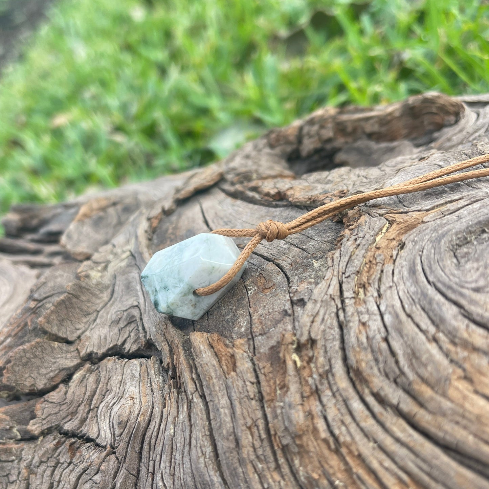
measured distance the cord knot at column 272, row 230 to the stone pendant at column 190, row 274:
21 mm
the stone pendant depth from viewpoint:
127 mm
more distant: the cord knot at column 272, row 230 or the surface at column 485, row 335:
the cord knot at column 272, row 230
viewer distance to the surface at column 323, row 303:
114 mm
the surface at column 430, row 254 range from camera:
113 mm
